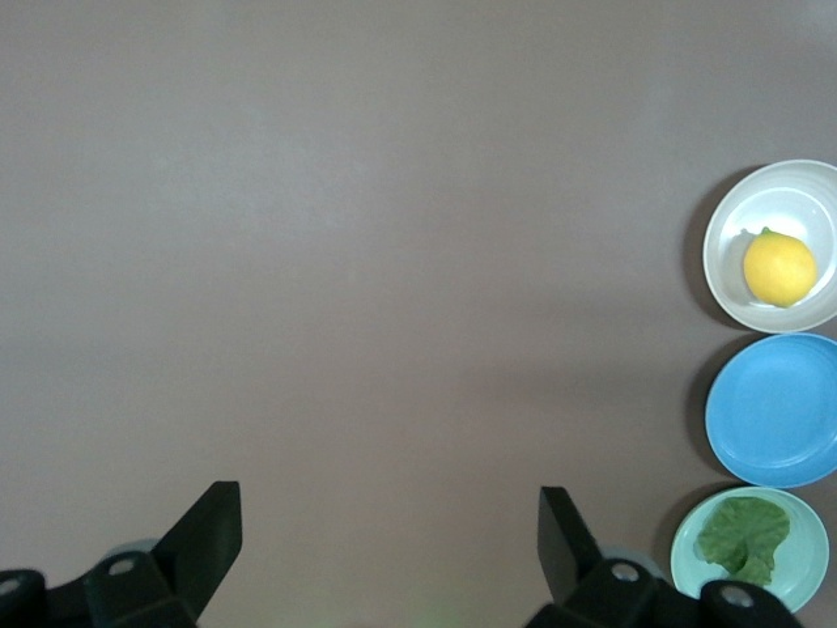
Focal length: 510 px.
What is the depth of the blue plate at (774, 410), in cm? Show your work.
Physical span ≈ 19.4 cm
Edge pixels: (770, 336), (770, 486)
Apparent span = 486 − 336 = 150 px
Depth = focal length × physical span ÷ apparent span = 510 × 19.4 ÷ 150 = 66.0 cm
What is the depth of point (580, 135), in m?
0.589
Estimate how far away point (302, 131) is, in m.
0.594
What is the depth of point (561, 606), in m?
0.088
